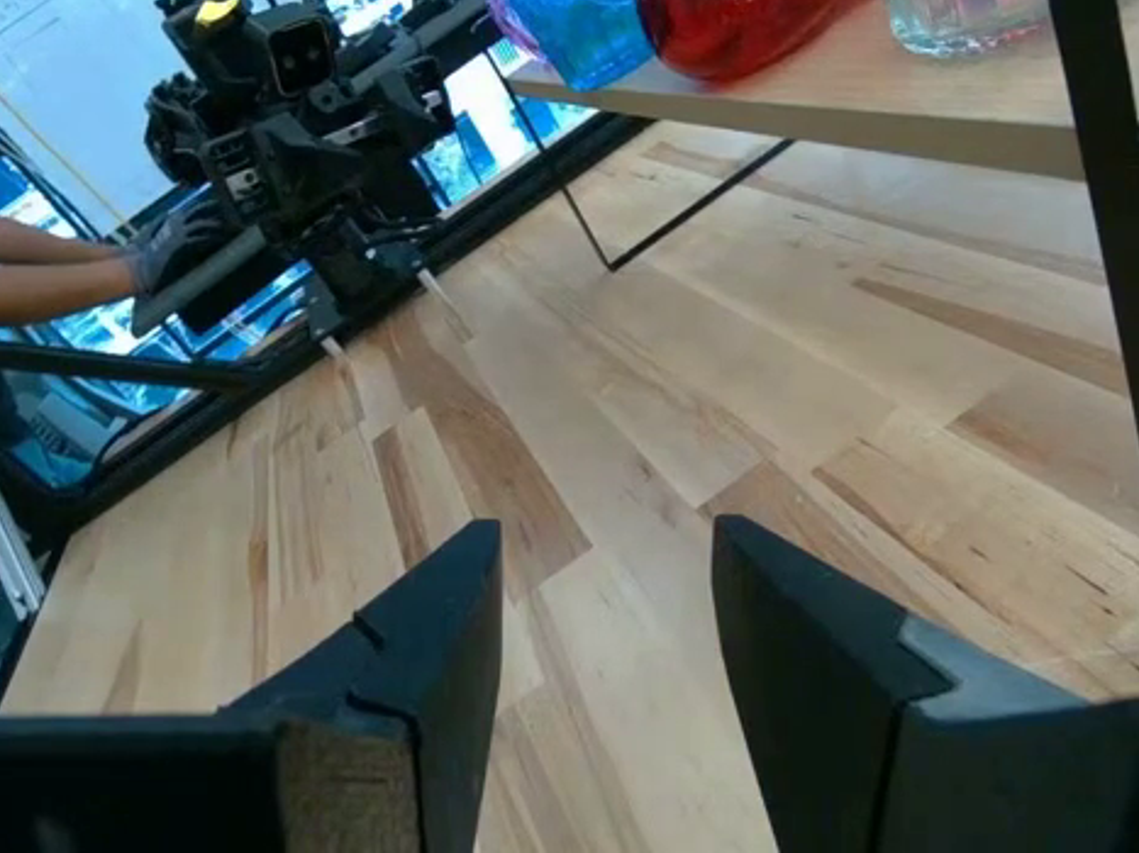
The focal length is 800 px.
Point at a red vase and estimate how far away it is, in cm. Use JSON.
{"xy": [728, 23], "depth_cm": 24.0}
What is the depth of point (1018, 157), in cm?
15.5
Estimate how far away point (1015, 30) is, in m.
0.168
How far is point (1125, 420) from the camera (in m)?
0.262
